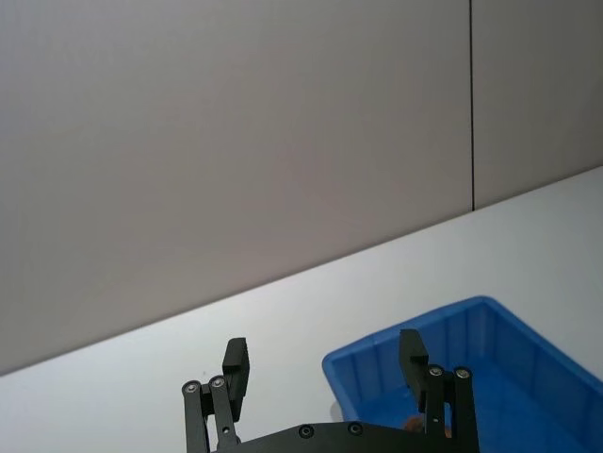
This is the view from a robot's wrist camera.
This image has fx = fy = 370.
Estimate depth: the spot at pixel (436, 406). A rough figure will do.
14 cm
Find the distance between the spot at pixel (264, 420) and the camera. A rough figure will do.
37 cm
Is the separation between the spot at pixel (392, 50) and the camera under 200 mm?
No
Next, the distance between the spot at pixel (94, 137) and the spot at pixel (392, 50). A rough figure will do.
41 cm
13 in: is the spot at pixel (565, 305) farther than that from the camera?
Yes
